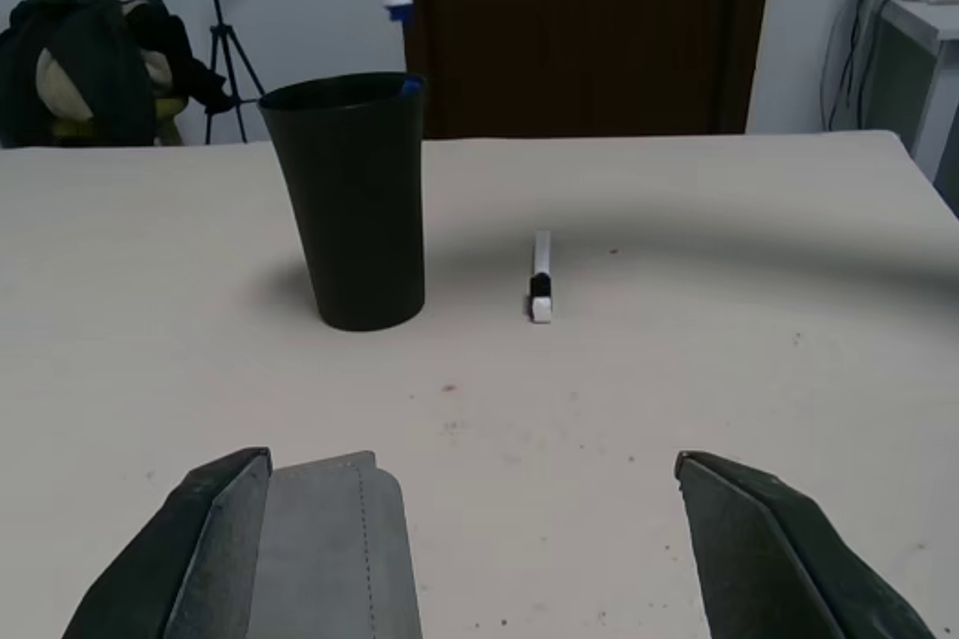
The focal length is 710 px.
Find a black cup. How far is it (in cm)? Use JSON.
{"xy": [344, 134], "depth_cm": 31.1}
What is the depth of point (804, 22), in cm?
173.4
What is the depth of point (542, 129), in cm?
202.3
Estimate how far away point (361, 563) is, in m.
0.203
